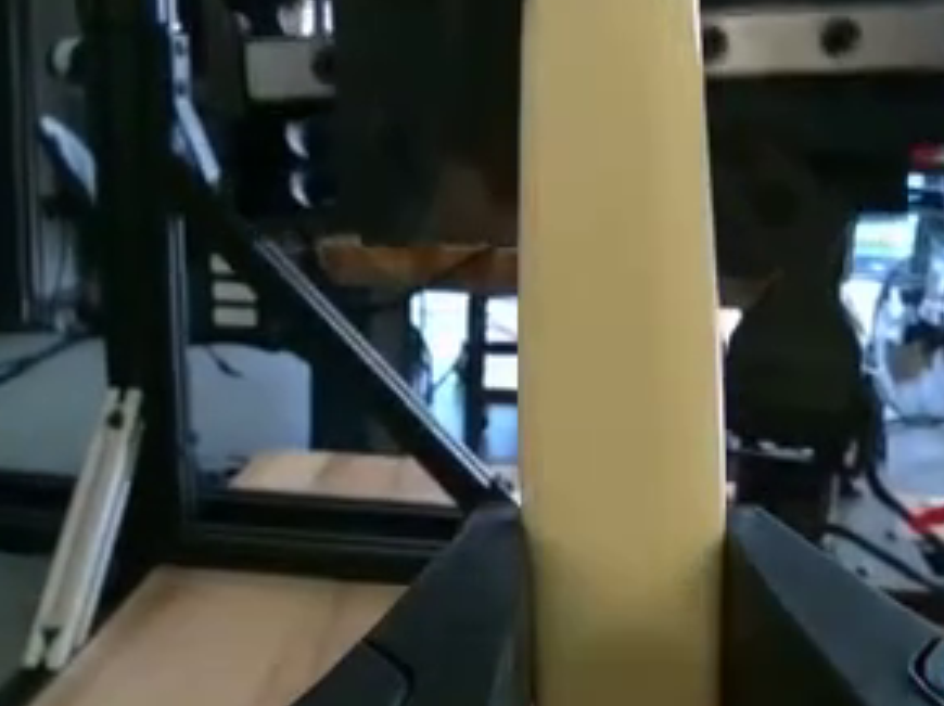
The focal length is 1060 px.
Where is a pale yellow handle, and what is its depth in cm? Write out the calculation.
Position in the image: (620, 261)
Opposite edges: (522, 266), (714, 263)
Size in pixels = sqrt((714 - 522)^2 + (266 - 263)^2) = 192 px
True size ≈ 1.8 cm
Depth = focal length * true size / size in pixels = 1060 * 1.8 / 192 = 9.9 cm
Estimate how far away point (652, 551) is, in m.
0.096
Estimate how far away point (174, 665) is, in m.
0.516
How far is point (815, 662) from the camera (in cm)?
7.6
